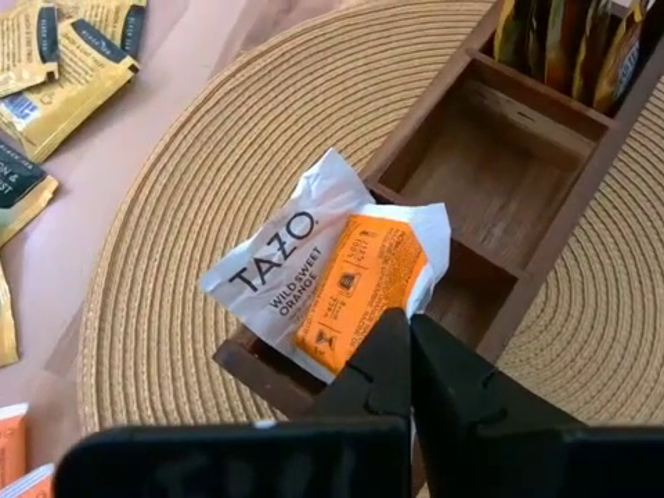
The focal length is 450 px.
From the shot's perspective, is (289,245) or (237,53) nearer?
(289,245)

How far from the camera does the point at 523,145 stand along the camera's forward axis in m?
0.21

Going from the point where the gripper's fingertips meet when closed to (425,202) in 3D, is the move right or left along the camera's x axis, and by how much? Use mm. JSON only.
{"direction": "right", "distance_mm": 24}

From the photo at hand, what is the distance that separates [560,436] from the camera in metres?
0.04

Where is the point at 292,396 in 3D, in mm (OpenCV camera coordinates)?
(-11, 43, 131)

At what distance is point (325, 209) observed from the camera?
138 millimetres

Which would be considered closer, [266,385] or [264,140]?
[266,385]

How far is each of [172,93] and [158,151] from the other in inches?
1.57

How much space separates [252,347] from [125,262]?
0.11 m

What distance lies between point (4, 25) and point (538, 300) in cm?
32.6

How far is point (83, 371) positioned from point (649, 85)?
0.895ft

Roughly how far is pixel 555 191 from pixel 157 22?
24.8cm

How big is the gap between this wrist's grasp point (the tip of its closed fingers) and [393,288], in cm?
1.4

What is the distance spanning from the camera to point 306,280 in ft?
0.44

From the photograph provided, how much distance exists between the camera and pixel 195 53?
268 millimetres

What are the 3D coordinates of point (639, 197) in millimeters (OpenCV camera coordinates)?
(152, -26, 207)

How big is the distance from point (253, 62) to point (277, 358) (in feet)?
0.60

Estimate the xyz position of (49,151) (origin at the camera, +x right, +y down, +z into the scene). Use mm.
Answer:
(-148, -51, 249)

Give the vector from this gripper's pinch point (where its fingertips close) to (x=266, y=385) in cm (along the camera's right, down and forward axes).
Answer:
(-3.9, 2.0, 2.5)

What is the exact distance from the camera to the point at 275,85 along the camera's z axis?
251mm

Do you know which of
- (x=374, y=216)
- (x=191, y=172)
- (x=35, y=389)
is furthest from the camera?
(x=191, y=172)

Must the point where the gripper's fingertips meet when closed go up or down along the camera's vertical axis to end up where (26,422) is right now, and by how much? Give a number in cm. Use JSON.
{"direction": "down", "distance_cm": 5.4}

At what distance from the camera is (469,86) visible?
199mm

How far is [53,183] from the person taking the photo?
0.24 metres

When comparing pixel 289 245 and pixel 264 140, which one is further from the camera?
pixel 264 140

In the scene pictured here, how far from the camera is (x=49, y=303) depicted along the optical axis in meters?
0.22

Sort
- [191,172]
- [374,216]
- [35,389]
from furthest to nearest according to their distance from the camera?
[191,172] > [35,389] > [374,216]
